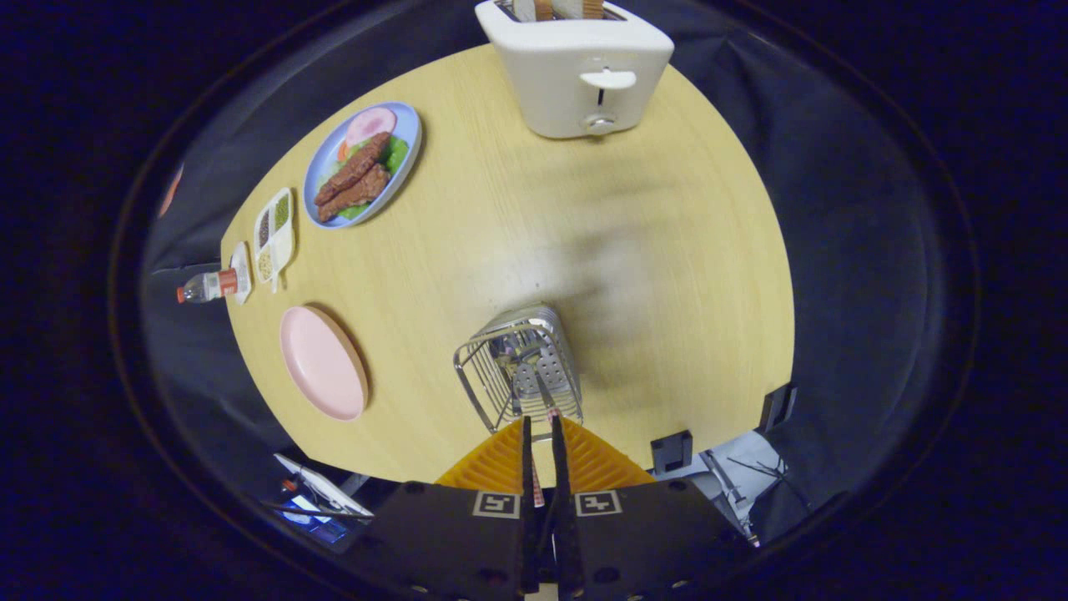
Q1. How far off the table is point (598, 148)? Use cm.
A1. 0.0

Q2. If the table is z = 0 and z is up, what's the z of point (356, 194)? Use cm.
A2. 3.4

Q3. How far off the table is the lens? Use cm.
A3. 26.4

